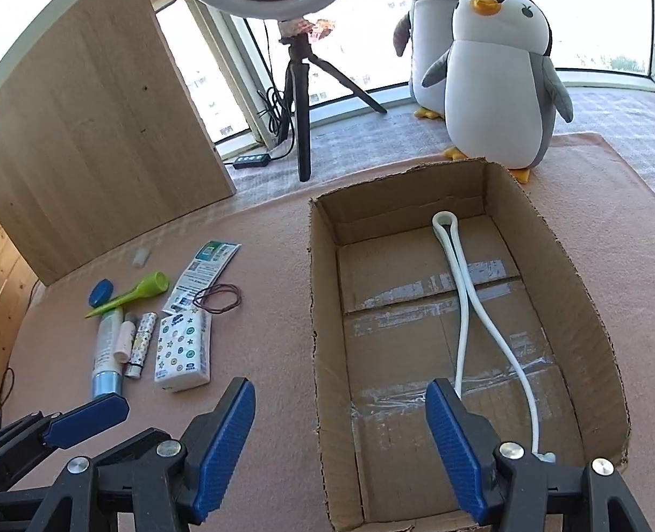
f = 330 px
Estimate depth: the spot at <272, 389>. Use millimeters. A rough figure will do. 254mm
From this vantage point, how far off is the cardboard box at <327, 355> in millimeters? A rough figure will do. 207mm
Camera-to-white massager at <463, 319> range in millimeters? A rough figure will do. 223mm
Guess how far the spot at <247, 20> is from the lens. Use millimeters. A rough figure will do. 404mm
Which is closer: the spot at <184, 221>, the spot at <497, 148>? the spot at <497, 148>
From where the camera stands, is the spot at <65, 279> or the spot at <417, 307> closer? the spot at <417, 307>
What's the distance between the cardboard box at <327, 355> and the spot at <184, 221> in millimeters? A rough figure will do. 370mm
